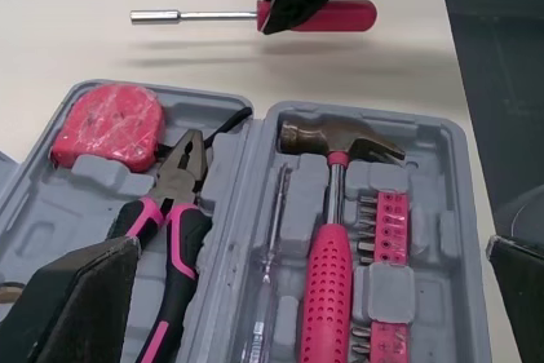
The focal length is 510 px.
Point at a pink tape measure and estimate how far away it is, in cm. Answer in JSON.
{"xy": [106, 127], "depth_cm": 29.6}
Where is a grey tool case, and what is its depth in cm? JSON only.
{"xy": [450, 282], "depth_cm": 25.5}
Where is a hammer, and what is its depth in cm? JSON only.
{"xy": [324, 321], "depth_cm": 22.5}
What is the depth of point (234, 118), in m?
0.304
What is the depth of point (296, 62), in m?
0.376
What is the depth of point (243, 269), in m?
0.239
